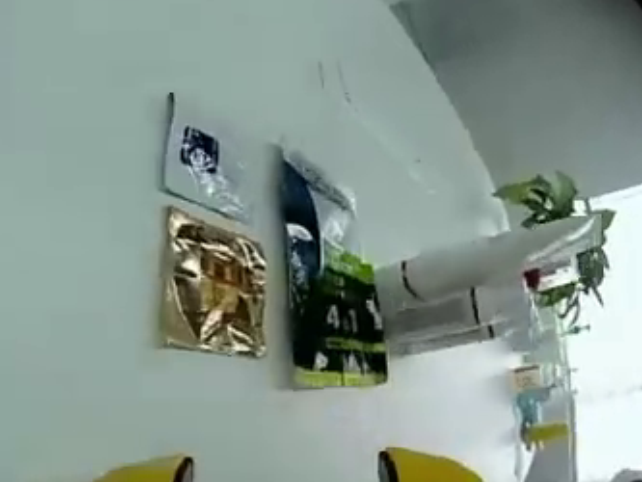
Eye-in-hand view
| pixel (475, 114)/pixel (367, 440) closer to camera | pixel (367, 440) |
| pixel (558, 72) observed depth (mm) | 2330 |
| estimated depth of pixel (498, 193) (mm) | 1191 |
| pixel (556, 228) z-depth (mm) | 242 |
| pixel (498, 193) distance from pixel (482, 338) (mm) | 1000 |
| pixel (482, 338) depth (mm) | 314 |
